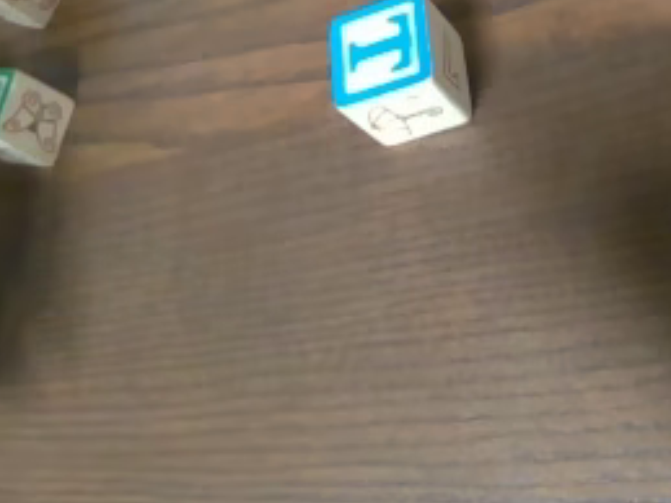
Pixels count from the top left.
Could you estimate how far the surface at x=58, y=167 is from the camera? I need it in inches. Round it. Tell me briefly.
Around 13 inches.
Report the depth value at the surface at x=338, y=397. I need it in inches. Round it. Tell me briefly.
The camera is 10 inches from the surface at x=338, y=397.
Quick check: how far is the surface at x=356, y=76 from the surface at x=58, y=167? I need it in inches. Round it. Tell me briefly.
Just about 6 inches.
